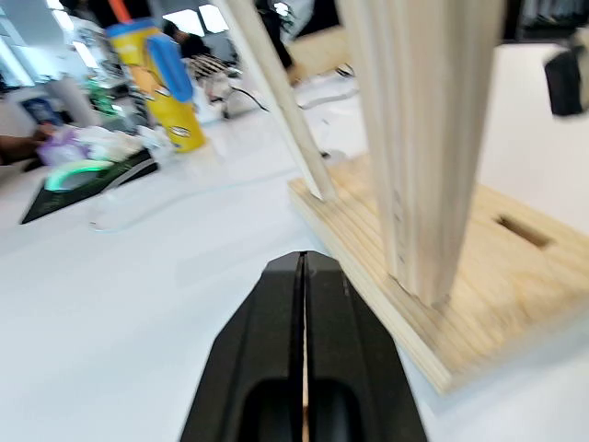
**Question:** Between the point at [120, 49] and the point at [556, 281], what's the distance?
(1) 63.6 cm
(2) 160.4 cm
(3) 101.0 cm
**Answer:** (1) 63.6 cm

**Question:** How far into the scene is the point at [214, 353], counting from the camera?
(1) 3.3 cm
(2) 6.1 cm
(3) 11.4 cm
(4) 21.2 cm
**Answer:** (2) 6.1 cm

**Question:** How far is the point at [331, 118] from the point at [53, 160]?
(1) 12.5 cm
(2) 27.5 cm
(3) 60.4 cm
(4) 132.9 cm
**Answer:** (3) 60.4 cm

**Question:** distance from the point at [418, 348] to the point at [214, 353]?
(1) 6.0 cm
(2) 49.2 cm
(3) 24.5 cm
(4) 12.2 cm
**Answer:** (4) 12.2 cm

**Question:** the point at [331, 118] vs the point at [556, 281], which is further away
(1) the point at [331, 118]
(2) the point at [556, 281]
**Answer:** (1) the point at [331, 118]

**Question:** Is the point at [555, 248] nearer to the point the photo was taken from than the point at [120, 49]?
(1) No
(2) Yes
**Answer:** (2) Yes

